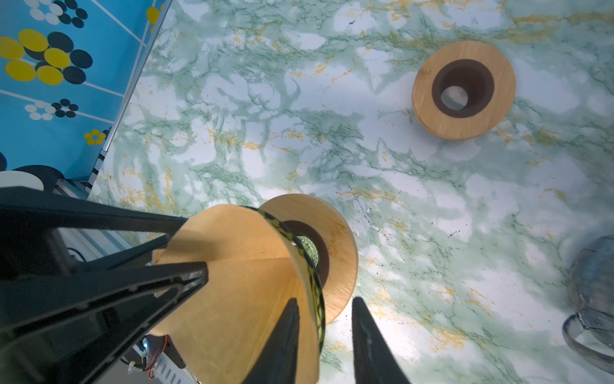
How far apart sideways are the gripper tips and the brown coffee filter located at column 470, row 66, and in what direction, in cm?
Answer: 15.8 right
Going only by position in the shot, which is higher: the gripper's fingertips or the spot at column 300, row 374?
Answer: the gripper's fingertips
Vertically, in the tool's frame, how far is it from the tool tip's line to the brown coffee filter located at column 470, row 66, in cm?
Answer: 9.3 up
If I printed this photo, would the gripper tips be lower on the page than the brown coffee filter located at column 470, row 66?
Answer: yes
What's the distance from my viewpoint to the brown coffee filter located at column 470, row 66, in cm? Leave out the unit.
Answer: 23.0
